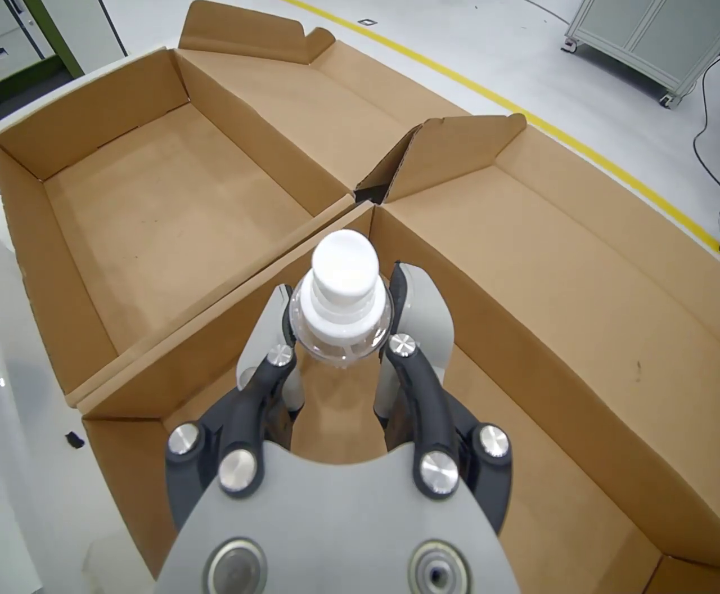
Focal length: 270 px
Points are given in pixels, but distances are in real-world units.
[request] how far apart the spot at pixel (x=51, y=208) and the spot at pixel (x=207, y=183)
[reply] The spot at pixel (x=207, y=183) lies at a distance from the spot at pixel (x=51, y=208) of about 17.2 centimeters.
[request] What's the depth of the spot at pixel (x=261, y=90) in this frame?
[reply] In this image, the depth of the spot at pixel (x=261, y=90) is roughly 26.8 centimeters.
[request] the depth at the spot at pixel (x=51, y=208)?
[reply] Measured from the camera, the spot at pixel (x=51, y=208) is 27.0 centimeters away.
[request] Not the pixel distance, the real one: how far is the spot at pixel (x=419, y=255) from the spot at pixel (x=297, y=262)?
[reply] The distance separating the spot at pixel (x=419, y=255) and the spot at pixel (x=297, y=262) is roughly 8.5 centimeters.
